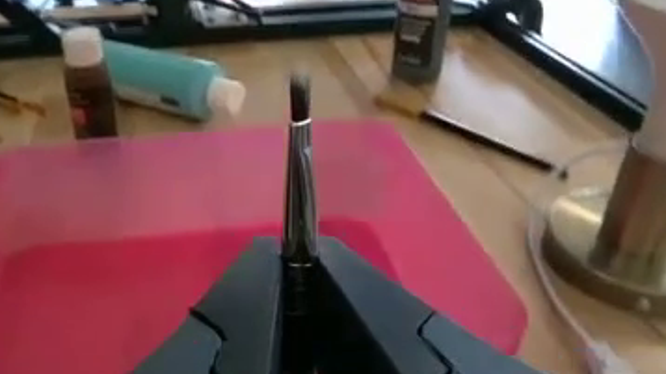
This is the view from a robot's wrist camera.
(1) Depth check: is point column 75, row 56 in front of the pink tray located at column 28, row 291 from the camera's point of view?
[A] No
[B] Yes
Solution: [A] No
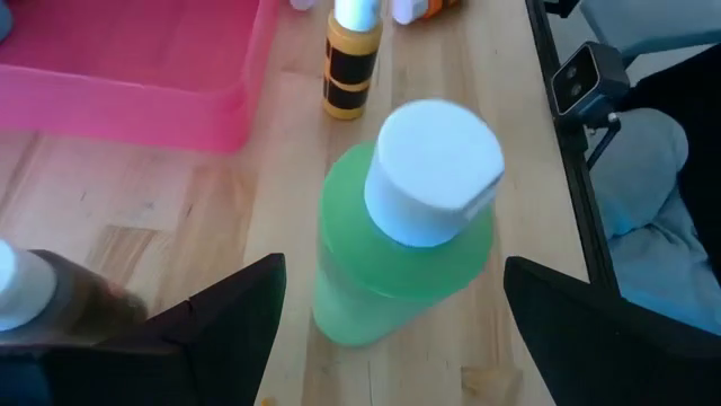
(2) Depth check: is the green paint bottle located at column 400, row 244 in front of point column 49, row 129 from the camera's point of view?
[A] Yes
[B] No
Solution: [A] Yes
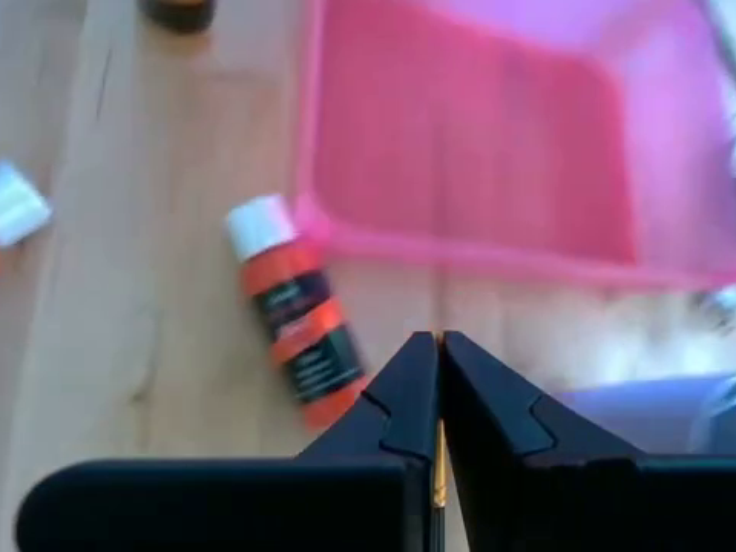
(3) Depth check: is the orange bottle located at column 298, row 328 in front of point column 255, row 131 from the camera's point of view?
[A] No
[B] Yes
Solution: [B] Yes
